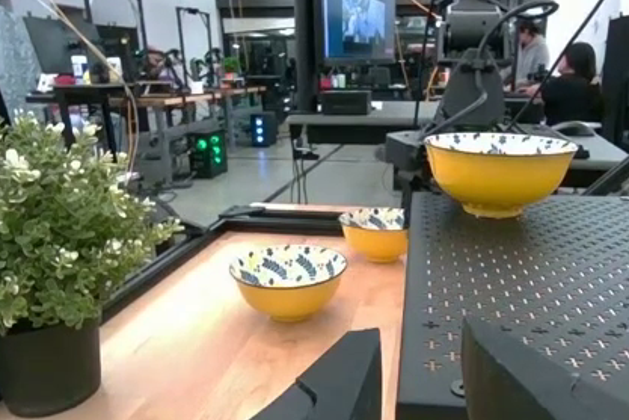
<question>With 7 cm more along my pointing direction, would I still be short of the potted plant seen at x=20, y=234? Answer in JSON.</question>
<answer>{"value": true}</answer>
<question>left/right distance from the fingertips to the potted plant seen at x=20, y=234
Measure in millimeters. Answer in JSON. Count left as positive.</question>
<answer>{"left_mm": 222}</answer>
